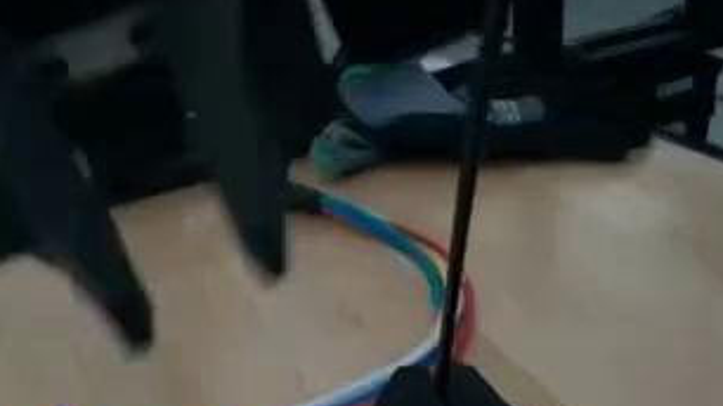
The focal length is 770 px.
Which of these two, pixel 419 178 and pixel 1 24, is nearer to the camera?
pixel 1 24

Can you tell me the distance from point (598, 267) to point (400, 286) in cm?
10.7

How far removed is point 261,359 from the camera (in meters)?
0.36

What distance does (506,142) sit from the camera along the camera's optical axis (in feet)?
1.78

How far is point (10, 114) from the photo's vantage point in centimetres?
14.1

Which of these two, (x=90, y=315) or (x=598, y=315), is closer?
(x=598, y=315)

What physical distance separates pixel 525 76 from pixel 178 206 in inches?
11.57

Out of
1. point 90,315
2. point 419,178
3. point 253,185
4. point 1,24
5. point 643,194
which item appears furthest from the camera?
point 419,178

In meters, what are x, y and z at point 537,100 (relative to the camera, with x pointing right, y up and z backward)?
(0.131, 0.075, -0.574)

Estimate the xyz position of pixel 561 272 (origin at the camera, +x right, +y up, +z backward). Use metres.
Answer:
(0.107, -0.038, -0.408)

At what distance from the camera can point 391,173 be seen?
558 mm

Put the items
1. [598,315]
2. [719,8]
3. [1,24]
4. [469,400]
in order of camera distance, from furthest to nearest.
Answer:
[719,8] > [598,315] > [1,24] > [469,400]

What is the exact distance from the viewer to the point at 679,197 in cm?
47.7

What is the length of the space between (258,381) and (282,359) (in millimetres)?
17

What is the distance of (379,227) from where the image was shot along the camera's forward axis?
0.47 meters

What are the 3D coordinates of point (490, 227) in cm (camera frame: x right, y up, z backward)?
(7.8, -1.6, -46.3)

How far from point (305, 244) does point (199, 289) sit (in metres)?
0.07

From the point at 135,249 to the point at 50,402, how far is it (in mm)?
155

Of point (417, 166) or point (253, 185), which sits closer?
point (253, 185)

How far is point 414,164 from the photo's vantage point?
1.871 ft

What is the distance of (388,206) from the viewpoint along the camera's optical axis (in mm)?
507

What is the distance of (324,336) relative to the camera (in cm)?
37.8

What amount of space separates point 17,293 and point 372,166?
255mm
